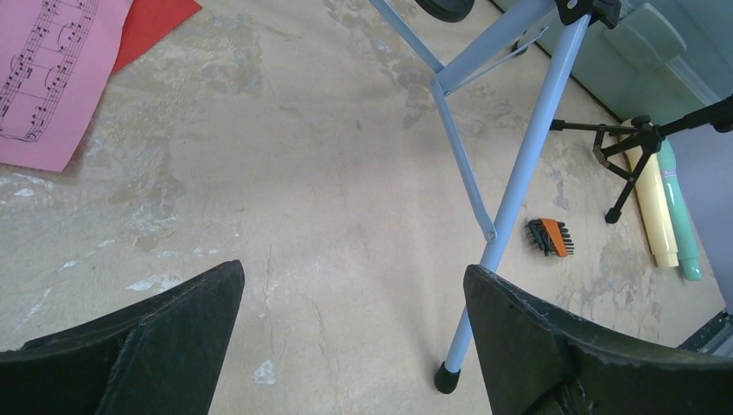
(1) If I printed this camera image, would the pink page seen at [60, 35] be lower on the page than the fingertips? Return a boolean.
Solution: False
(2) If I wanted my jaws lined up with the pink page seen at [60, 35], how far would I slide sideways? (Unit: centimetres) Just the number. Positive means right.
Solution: -21.4
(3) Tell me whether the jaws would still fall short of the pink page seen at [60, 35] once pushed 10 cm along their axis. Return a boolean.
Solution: True
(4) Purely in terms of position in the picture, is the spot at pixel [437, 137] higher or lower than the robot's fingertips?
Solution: Higher
